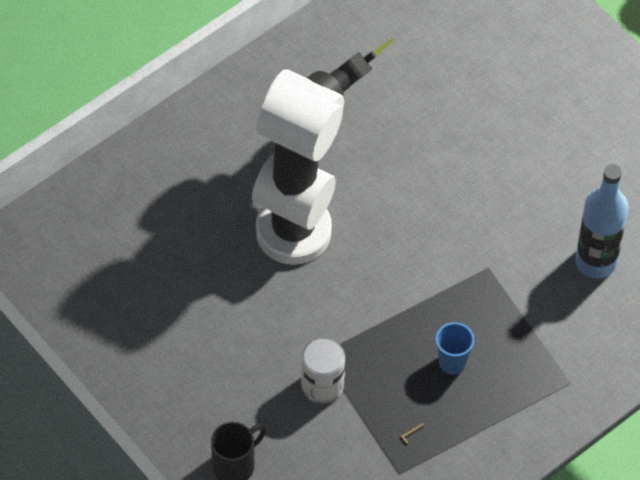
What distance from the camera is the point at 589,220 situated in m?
5.007

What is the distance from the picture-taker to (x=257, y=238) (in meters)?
5.173

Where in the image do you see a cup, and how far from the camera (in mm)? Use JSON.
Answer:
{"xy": [454, 347], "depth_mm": 5056}

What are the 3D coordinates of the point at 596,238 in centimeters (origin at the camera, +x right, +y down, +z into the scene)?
(48.3, -0.3, 503.7)

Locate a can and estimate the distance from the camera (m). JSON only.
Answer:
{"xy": [323, 370], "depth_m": 4.925}

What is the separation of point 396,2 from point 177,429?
0.985 metres

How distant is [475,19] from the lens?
5.435 metres

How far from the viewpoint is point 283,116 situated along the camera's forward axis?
4.855 m

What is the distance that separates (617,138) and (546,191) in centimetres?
17.8

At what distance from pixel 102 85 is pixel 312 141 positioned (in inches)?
65.96

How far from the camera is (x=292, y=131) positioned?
4.855 m

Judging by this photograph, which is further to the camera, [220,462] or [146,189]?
[146,189]

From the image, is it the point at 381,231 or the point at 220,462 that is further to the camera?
the point at 381,231

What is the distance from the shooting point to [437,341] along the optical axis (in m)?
4.982

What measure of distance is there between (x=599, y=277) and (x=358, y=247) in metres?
0.434

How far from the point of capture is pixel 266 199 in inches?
198.33

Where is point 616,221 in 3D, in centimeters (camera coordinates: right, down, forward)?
(51.3, -3.2, 499.1)

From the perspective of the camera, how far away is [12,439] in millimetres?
4955
